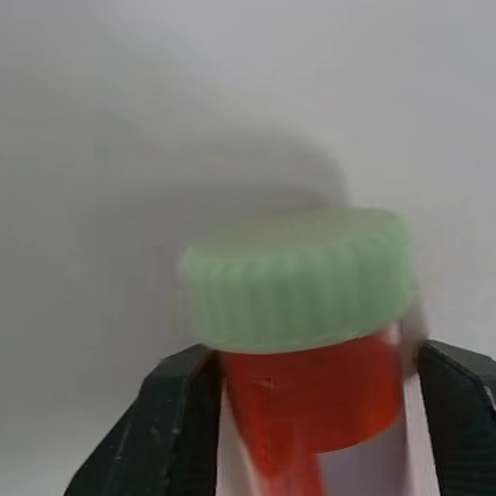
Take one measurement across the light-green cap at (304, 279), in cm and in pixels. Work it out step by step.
Real size ~ 3.8 cm
Endpoints: (188, 298), (412, 263)
Apparent size = sqrt((412 - 188)**2 + (298 - 263)**2) = 227 px
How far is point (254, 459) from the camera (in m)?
0.10
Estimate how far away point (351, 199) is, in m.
0.10
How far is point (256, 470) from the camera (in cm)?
9.7
